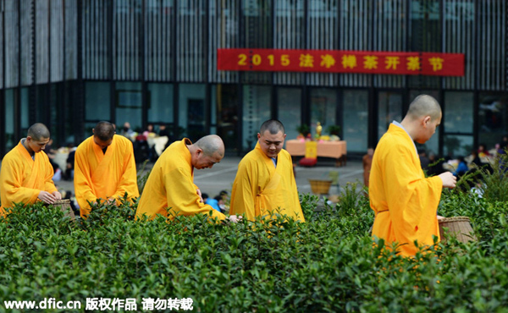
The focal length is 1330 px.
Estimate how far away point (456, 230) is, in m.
10.146
